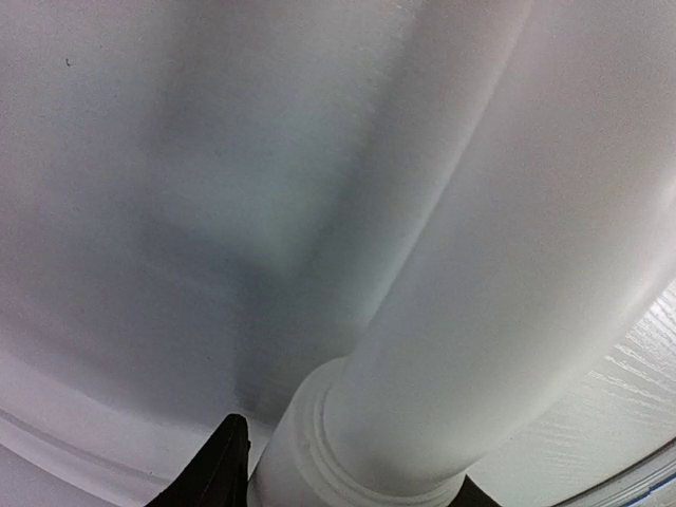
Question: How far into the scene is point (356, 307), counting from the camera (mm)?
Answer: The camera is separated from point (356, 307) by 67 mm.

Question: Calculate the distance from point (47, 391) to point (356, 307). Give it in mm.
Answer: The vector from point (47, 391) to point (356, 307) has a length of 138 mm.

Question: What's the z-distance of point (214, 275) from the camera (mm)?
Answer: The estimated depth of point (214, 275) from the camera is 64 mm.

